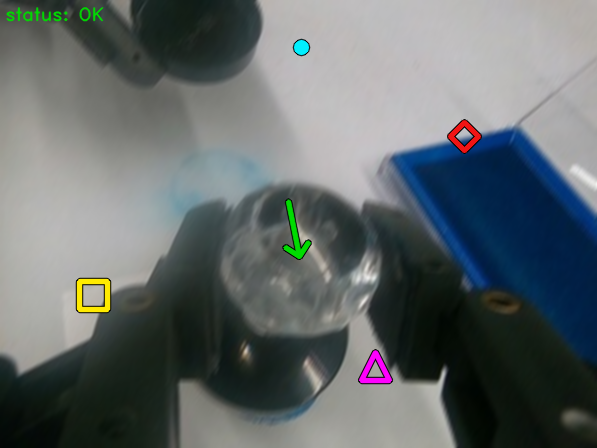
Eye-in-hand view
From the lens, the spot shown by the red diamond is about 25.2 cm away.
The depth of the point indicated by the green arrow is 8.1 cm.
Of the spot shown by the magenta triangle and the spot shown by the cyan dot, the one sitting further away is the spot shown by the cyan dot.
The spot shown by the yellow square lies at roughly 16.1 cm from the camera.
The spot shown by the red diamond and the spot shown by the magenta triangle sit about 15.3 cm from each other.
